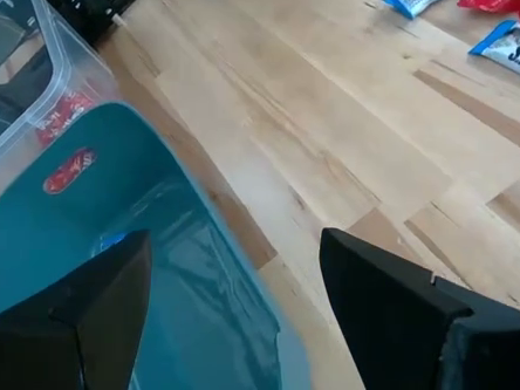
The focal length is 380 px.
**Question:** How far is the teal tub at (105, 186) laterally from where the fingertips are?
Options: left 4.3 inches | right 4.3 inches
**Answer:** left 4.3 inches

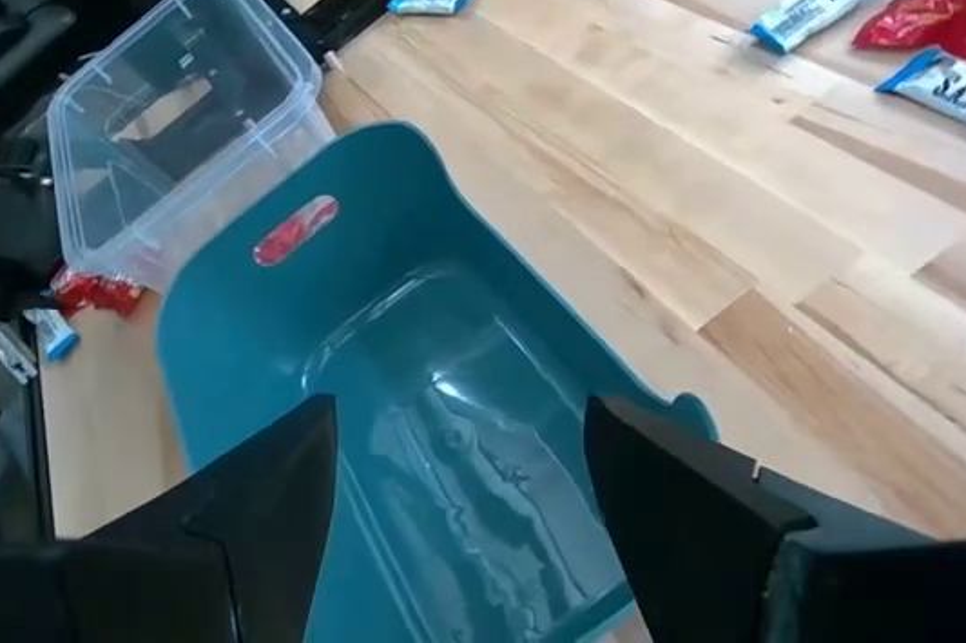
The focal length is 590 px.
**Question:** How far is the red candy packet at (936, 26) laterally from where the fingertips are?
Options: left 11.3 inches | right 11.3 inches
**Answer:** right 11.3 inches

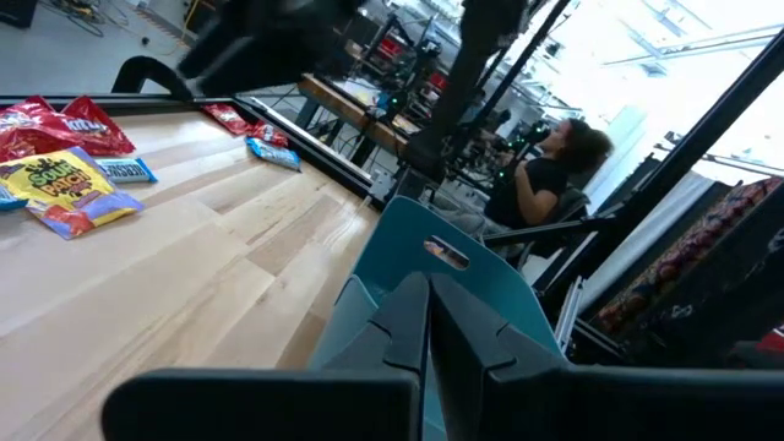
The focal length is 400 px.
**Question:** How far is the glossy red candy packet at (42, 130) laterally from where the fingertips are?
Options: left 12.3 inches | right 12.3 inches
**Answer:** left 12.3 inches

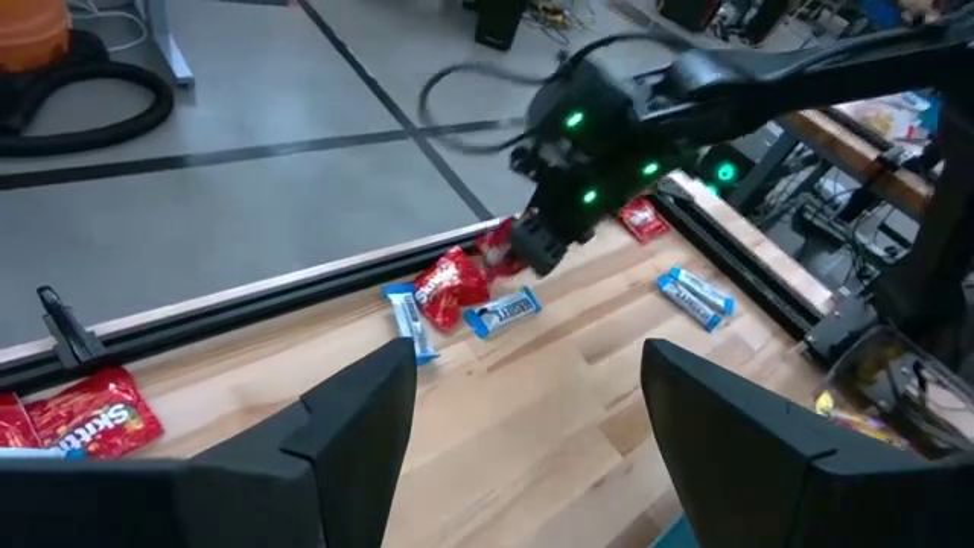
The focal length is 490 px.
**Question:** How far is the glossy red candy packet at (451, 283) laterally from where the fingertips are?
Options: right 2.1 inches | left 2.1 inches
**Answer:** left 2.1 inches

